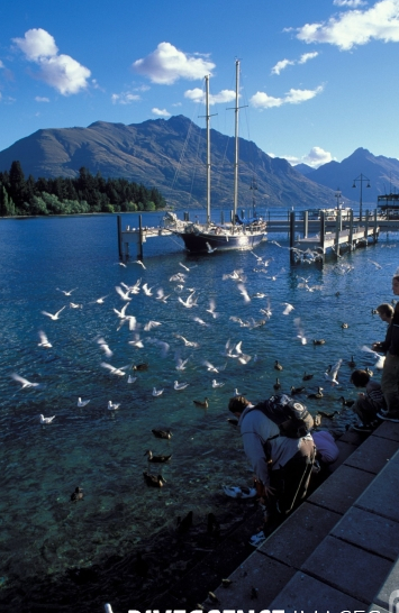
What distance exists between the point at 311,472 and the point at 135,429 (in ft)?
20.3

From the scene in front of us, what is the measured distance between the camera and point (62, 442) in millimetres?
11676

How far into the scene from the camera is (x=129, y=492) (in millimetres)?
9387

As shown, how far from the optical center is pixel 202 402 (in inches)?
526

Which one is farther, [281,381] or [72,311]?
[72,311]

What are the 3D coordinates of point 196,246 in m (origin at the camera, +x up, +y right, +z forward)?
(7.18, -0.40, 56.61)

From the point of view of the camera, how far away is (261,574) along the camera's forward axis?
5.40 metres

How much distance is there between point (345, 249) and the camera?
196 ft

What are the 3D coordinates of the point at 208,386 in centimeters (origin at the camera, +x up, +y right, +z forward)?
(-255, 29, 1502)

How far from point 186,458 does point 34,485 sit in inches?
127

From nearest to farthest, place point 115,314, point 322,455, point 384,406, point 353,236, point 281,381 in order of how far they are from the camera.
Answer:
point 322,455, point 384,406, point 281,381, point 115,314, point 353,236

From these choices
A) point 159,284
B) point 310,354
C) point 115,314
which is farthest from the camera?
point 159,284

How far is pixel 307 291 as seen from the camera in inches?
1284

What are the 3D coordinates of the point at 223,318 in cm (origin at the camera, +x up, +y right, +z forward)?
(-61, 123, 2462)

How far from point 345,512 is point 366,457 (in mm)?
1875

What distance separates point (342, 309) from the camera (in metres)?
26.1

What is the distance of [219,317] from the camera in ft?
81.8

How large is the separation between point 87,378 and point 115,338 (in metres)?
5.06

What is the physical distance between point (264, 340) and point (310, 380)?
504cm

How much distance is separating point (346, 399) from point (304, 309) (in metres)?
13.5

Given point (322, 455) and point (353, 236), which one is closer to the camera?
point (322, 455)

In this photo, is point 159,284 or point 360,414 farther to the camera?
point 159,284

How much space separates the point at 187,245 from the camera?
56.7 metres
